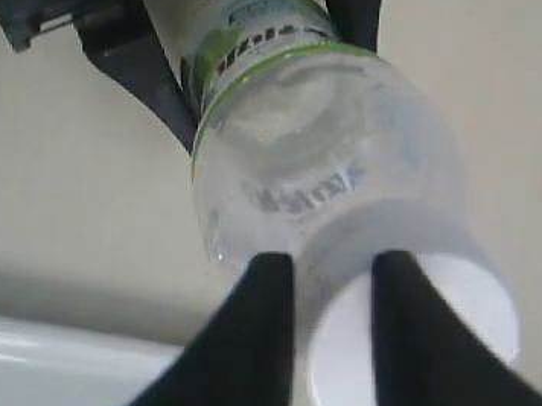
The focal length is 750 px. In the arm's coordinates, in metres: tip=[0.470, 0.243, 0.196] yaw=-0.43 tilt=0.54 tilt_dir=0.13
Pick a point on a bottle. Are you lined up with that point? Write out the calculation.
Bottle: at (328, 166)
Where the gripper would land: (337, 310)
Offset right in the image ≈ 0.014 m
Offset up in the image ≈ 0.018 m
Image right, in the arm's axes = (cos(yaw), sin(yaw)) = (cos(-0.43), sin(-0.43)) = (0.909, -0.417)
Image up, in the arm's axes = (-sin(yaw), cos(yaw)) = (0.417, 0.909)
Move = offset right · image right + offset up · image up = 0.014 · (0.909, -0.417) + 0.018 · (0.417, 0.909) = (0.020, 0.011) m
New position = tip + move = (0.470, 0.243) + (0.020, 0.011) = (0.490, 0.254) m
Distance to move = √(0.020² + 0.011²) = 0.023 m
Lined up (within 0.02 m)? 0.023 ≥ 0.02, so no
